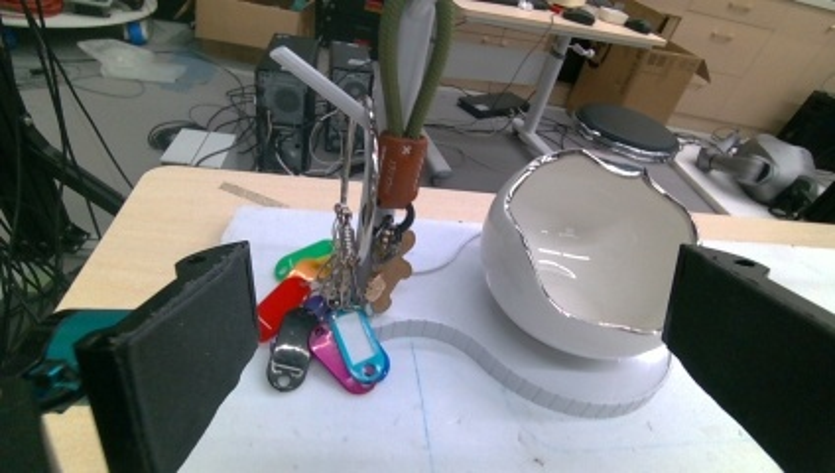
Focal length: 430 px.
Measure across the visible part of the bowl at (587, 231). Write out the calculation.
Actual size ≈ 11.9 cm
Edges: (551, 345), (613, 164)
Size in the image = √((613 − 551)² + (345 − 164)²) = 191 px
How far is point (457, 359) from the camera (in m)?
0.273
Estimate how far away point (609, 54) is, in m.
2.124
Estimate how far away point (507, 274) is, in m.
0.246
